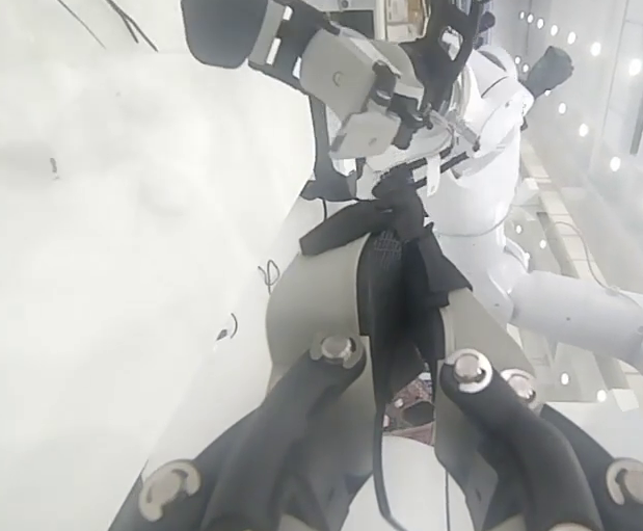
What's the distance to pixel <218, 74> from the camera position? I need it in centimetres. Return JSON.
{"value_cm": 47.2}
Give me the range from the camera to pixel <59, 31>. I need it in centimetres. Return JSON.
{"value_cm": 29.5}
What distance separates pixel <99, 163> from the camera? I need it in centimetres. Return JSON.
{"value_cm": 32.5}
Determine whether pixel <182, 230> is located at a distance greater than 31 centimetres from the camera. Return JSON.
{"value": true}
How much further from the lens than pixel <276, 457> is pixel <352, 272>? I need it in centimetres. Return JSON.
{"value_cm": 3.6}
